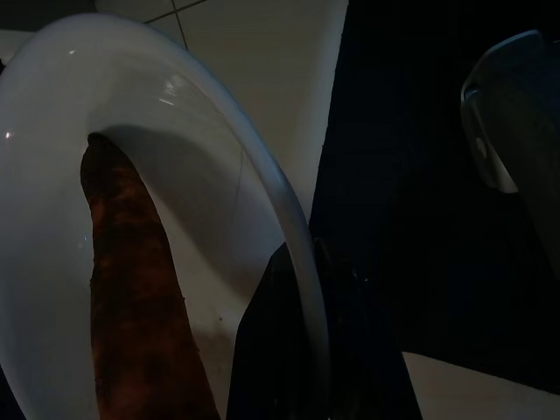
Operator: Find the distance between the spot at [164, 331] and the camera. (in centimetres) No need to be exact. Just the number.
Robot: 10
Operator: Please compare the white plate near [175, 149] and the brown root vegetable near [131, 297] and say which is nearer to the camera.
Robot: brown root vegetable
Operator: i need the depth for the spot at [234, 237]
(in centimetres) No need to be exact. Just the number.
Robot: 13
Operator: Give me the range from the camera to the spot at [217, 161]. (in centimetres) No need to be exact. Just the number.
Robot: 12
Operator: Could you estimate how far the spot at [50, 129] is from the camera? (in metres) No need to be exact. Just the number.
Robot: 0.14
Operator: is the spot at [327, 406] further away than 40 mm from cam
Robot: Yep
